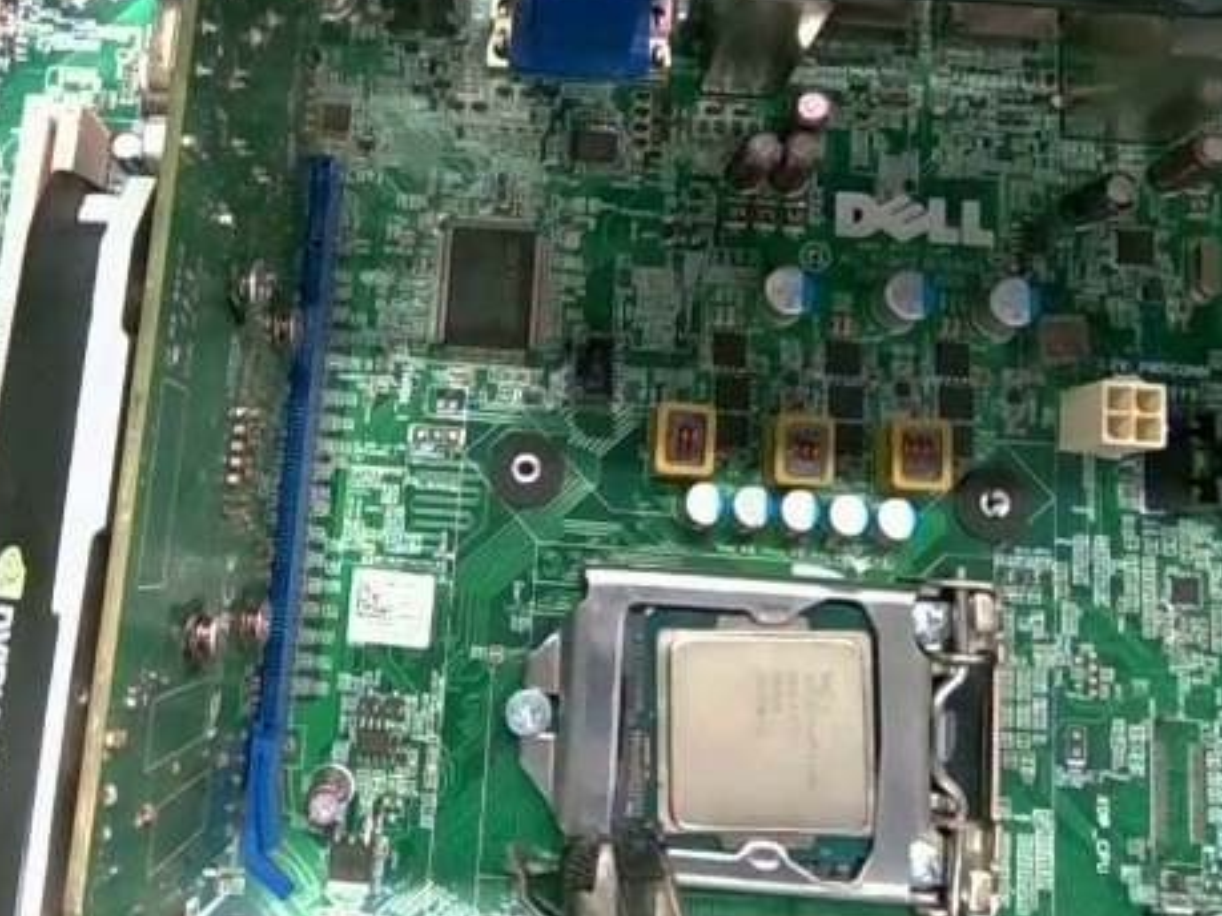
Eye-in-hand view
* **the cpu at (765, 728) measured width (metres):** 0.03
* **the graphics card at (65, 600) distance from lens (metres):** 0.10
